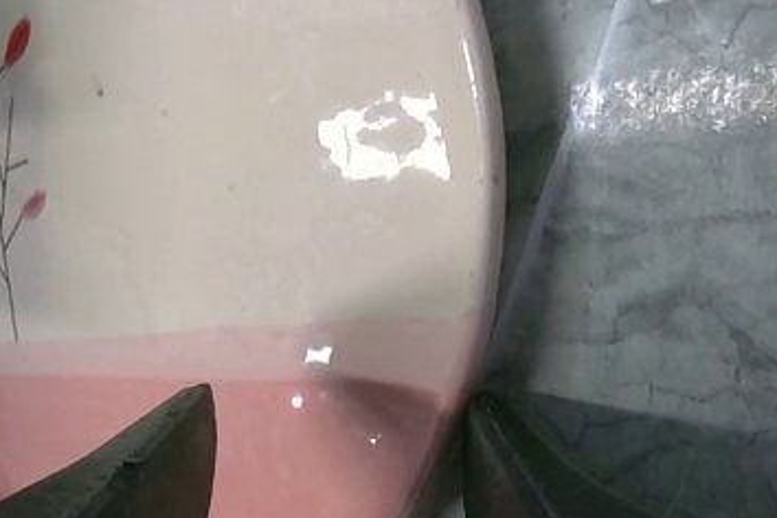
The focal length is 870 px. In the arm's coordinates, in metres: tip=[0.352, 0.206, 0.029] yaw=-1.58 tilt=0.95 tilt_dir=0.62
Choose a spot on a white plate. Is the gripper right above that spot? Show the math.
White plate: at (178, 95)
Spot straight below the gripper: (363, 401)
Error right in the picture ≈ -0.047 m
Error up in the picture ≈ 0.056 m
Picture right, in the arm's axes = (cos(yaw), sin(yaw)) = (cos(-1.58), sin(-1.58)) = (-0.009, -1.000)
Picture up, in the arm's axes = (-sin(yaw), cos(yaw)) = (1.000, -0.009)
Move = error right × picture right + error up × picture up = -0.047 × (-0.009, -1.000) + 0.056 × (1.000, -0.009) = (0.056, 0.046) m
Target = tip + move = (0.352, 0.206) + (0.056, 0.046) = (0.408, 0.252) m
Distance to move = √(0.056² + 0.046²) = 0.072 m
Lined up (within 0.02 m)? 0.072 ≥ 0.02, so no
